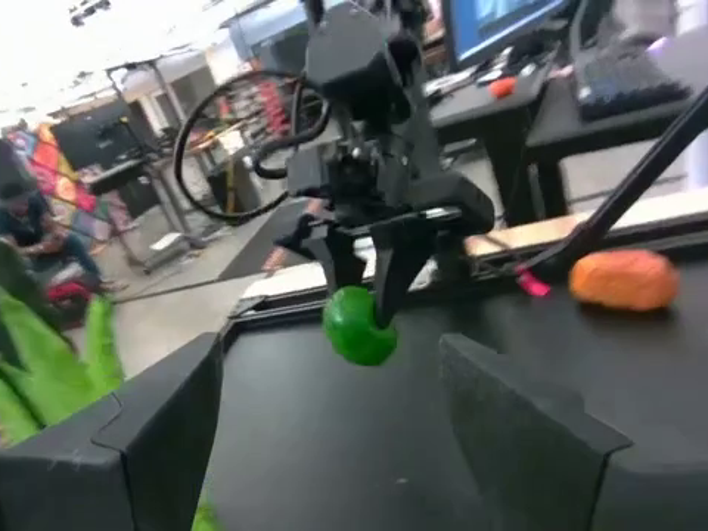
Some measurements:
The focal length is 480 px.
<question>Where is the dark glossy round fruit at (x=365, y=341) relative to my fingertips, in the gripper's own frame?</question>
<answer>right 4.7 centimeters / down 11.9 centimeters / forward 22.5 centimeters</answer>
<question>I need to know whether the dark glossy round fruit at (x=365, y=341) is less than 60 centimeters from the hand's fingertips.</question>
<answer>yes</answer>
